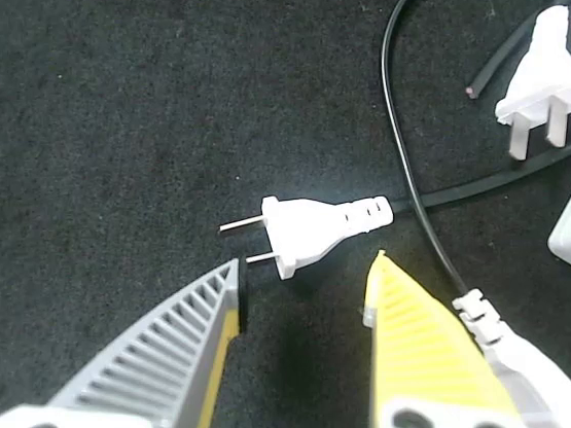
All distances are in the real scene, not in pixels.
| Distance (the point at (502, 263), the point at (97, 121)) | 14.0cm. |
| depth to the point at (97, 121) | 15.9cm. |
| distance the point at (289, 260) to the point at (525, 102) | 8.6cm. |
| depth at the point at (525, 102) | 14.4cm. |
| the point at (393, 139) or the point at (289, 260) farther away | The point at (393, 139). |
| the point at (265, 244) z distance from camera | 15.0cm. |
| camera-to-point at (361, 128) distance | 15.7cm. |
